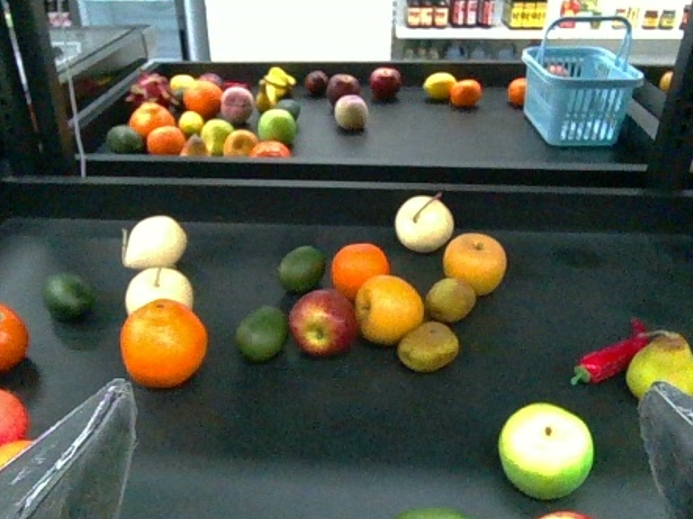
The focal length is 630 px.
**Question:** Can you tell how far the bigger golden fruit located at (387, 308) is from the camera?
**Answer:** 74.8 cm.

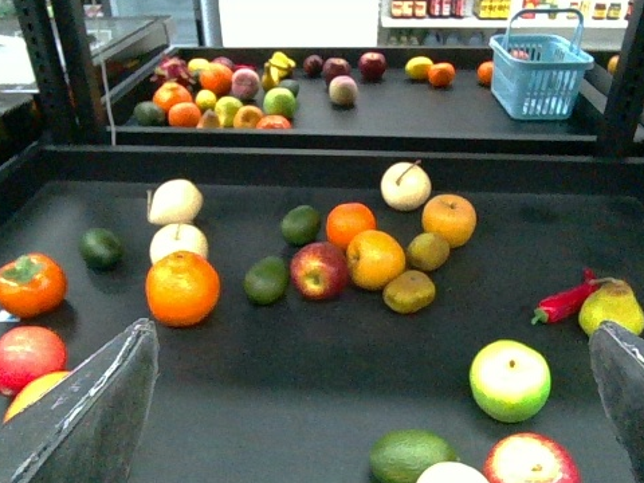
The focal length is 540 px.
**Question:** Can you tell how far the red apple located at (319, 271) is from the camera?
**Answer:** 73.1 cm.

